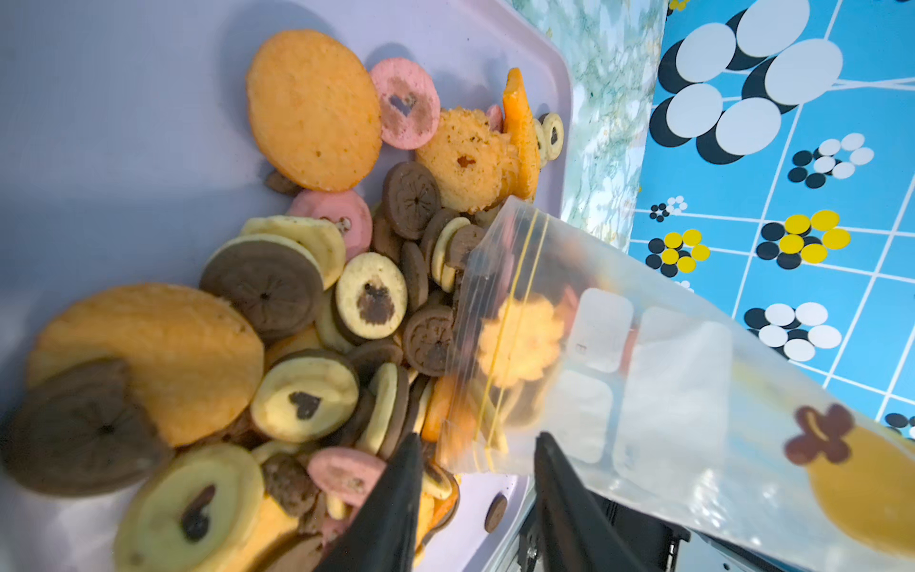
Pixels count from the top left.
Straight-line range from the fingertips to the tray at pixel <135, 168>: 11.4cm.
